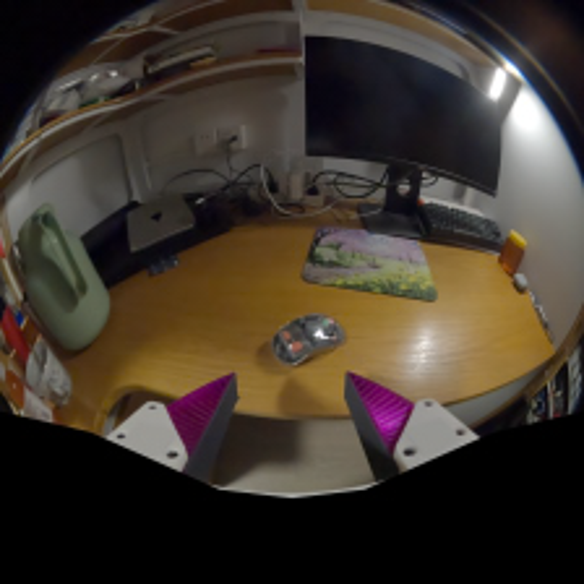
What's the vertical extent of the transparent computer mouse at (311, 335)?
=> approximately 1.3 in
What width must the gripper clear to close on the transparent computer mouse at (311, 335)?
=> approximately 1.9 in
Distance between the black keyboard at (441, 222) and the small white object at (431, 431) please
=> approximately 23.3 in
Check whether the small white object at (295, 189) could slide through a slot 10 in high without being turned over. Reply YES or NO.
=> YES
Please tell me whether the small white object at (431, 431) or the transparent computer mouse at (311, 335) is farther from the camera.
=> the transparent computer mouse
